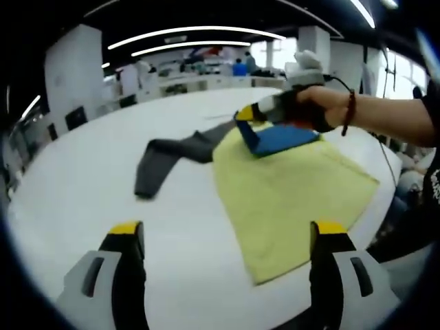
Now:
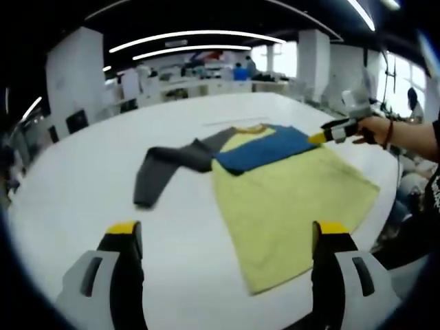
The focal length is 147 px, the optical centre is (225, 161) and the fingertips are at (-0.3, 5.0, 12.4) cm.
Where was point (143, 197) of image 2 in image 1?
[144, 188]
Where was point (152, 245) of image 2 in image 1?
[154, 236]
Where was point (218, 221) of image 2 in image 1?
[220, 211]
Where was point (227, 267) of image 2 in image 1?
[229, 257]
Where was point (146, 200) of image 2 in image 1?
[147, 191]
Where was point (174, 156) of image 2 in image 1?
[175, 148]
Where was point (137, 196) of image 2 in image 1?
[138, 187]
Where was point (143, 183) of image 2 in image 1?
[144, 174]
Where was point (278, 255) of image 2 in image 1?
[278, 246]
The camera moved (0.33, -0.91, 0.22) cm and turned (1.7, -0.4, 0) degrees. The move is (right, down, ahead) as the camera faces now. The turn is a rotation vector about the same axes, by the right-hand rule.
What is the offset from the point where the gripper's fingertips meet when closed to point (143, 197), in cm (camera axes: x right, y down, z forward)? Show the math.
Same point in image 1: (144, 188)
Lens distortion: too large to triangulate
Depth by eye: about 23.4 cm
Right of the camera: about -15.2 cm
Down from the camera: about 6.6 cm
Offset = (right, down, depth) - fingertips = (-15.2, 6.6, 23.4) - (-0.3, 5.0, 12.4) = (-14.9, 1.6, 11.0) cm
Is that point where the fingertips would close? no
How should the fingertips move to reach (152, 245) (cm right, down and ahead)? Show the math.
Same point in image 1: (154, 236)
Lens distortion: too large to triangulate
Depth by eye: about 16.8 cm
Right of the camera: about -10.6 cm
Down from the camera: about 12.2 cm
Offset = (right, down, depth) - fingertips = (-10.6, 12.2, 16.8) - (-0.3, 5.0, 12.4) = (-10.3, 7.2, 4.4) cm
Is that point where the fingertips would close? no
